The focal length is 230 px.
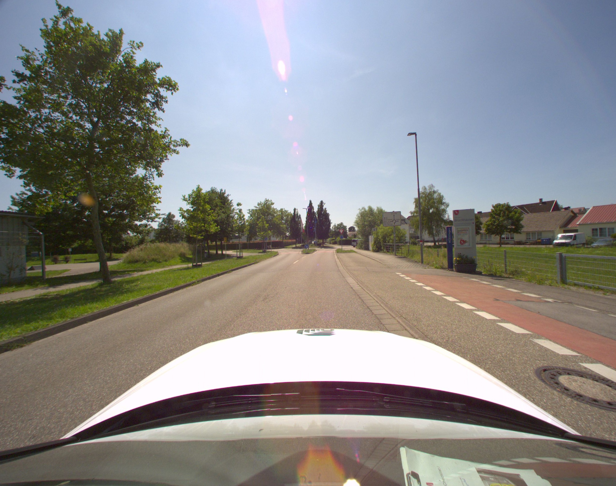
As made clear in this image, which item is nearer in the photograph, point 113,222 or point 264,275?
point 264,275

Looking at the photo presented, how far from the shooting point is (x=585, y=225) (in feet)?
133

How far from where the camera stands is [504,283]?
28.3 feet

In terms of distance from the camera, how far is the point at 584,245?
34.7 m

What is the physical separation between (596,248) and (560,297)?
38.4 m

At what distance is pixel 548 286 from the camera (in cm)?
800

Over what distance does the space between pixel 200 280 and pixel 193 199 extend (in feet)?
41.8

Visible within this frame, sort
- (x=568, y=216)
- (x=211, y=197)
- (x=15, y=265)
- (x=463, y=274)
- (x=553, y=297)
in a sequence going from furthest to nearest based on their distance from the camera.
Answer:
(x=568, y=216), (x=211, y=197), (x=15, y=265), (x=463, y=274), (x=553, y=297)

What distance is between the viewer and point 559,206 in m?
63.5

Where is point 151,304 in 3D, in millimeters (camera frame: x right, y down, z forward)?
(-4537, 1760, 6505)

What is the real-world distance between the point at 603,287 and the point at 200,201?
2413 cm

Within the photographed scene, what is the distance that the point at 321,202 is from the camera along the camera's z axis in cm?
5804

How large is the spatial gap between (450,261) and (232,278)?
11.2m

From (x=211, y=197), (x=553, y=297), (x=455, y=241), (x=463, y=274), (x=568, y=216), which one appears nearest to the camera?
(x=553, y=297)

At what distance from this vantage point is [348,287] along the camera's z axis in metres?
7.74

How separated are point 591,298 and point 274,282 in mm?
9405

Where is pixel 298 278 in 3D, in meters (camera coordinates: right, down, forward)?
(-0.59, 1.56, 10.02)

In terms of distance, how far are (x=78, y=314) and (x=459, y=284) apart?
1104 centimetres

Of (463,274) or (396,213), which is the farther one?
(396,213)

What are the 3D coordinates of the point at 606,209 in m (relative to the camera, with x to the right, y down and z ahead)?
(51.59, -5.57, 40.46)

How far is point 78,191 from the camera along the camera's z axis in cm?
1138

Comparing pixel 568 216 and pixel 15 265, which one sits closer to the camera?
pixel 15 265

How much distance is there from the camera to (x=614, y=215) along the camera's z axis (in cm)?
3819
